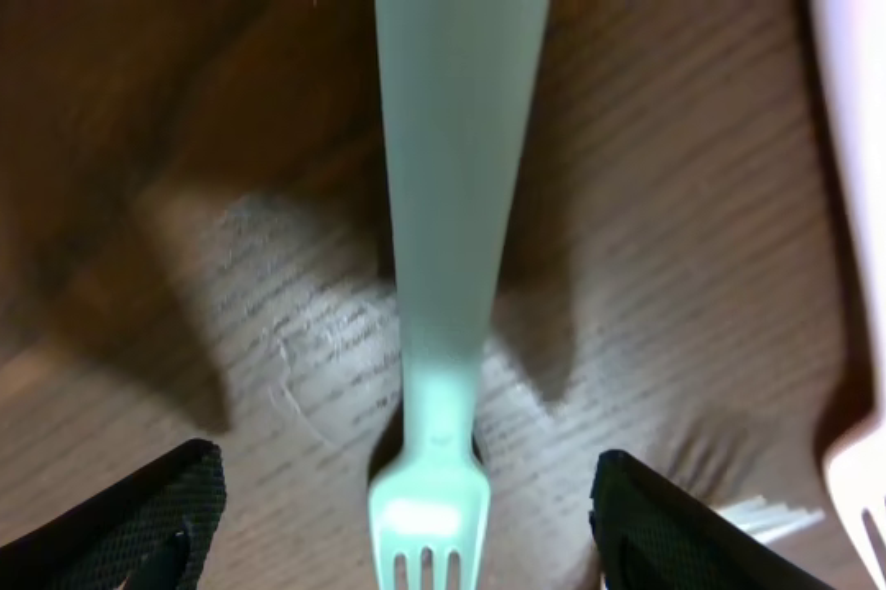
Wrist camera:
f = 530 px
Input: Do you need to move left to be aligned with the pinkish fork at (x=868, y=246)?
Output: No.
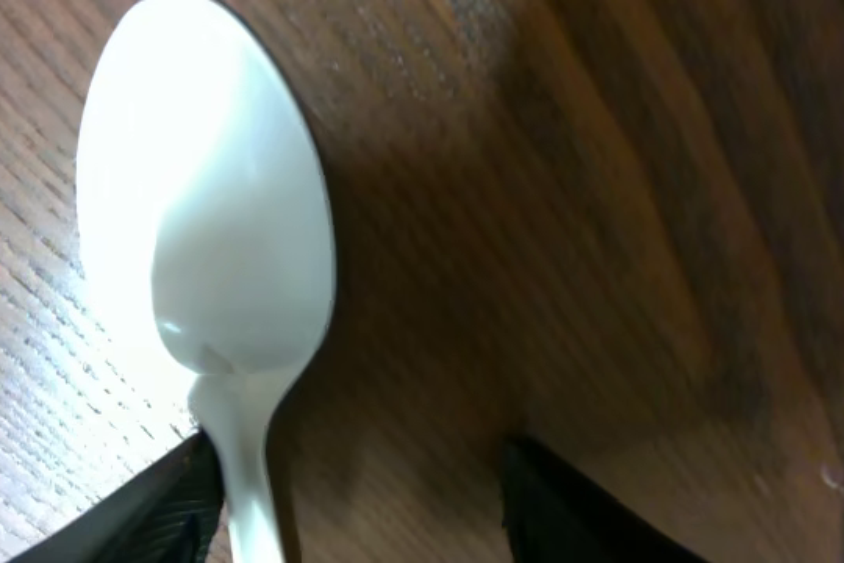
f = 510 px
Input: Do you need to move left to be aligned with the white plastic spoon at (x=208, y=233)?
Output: Yes.
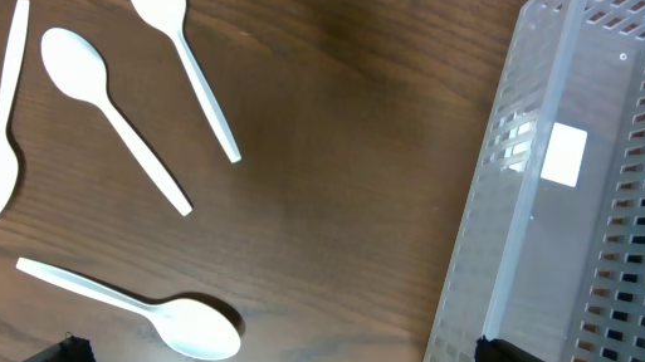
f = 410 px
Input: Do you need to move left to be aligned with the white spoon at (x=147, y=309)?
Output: Yes.
